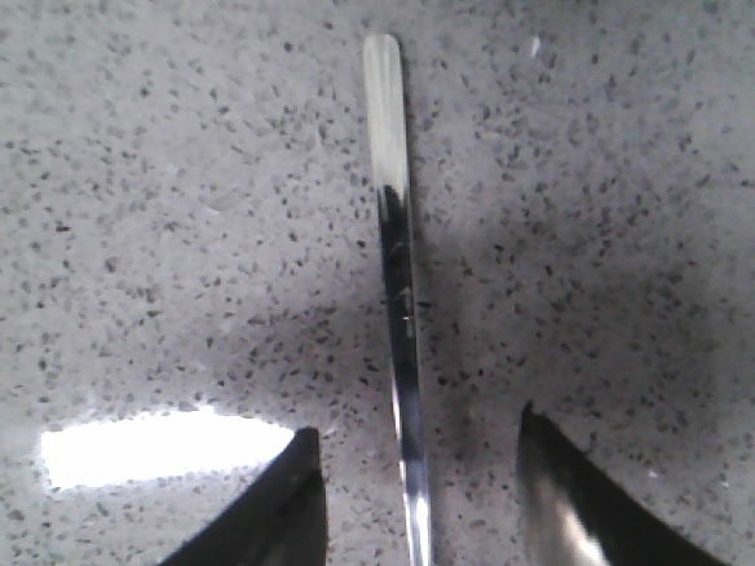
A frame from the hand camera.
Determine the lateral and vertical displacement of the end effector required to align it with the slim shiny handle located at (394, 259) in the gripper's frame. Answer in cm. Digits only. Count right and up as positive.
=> [-0.7, 2.6]
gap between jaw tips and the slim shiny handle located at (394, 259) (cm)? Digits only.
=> 5.4
